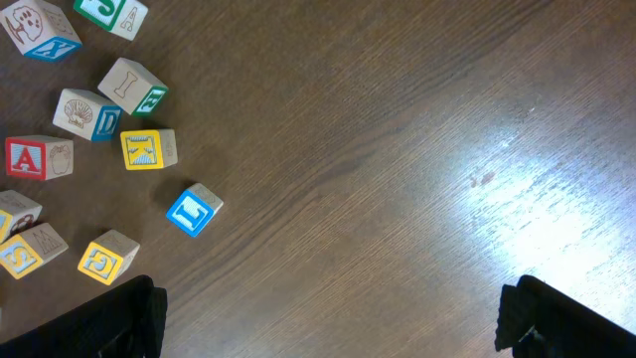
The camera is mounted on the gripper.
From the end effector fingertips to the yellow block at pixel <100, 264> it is 25.8 centimeters.
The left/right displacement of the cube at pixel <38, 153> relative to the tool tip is 22.1 centimeters to the left.
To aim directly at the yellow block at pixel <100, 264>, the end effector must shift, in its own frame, down.
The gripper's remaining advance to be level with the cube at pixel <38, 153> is 16.5 centimeters.
